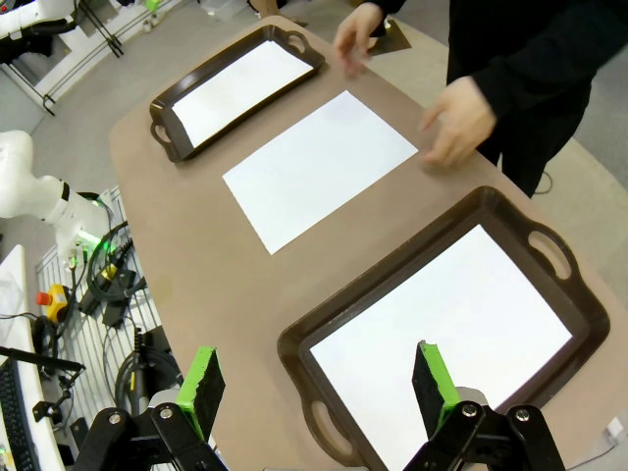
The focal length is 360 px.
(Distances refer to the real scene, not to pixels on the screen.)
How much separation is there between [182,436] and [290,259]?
0.463 metres

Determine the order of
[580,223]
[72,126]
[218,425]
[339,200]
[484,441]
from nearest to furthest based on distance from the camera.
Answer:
[484,441] < [218,425] < [339,200] < [580,223] < [72,126]

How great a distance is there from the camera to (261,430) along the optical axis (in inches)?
17.75

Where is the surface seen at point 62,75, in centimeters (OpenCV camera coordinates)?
(-283.9, -190.0, 292.4)

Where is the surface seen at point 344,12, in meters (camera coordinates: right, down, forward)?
(0.221, -1.738, 2.262)

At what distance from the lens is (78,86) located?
303.2 centimetres

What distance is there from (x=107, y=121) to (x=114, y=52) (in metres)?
1.189

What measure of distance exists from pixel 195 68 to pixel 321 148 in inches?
18.12

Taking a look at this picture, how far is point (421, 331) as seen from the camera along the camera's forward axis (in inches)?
17.43

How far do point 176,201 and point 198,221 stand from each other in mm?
83

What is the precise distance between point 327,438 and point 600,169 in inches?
68.65

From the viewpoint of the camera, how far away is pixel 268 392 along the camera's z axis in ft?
1.546

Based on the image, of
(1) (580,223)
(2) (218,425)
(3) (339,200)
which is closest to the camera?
(2) (218,425)

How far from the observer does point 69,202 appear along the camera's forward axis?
0.745 metres

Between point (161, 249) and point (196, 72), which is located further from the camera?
point (196, 72)

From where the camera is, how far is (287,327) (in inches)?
19.83

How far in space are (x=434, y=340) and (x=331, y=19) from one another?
254.9cm

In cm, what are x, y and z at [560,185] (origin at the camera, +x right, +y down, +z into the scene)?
(111.8, -26.7, 133.5)

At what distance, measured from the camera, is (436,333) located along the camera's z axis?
0.436 metres

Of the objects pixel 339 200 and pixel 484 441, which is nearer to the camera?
pixel 484 441

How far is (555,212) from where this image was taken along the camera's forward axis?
1.300 metres

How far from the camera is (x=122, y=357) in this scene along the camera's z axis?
2.356 ft
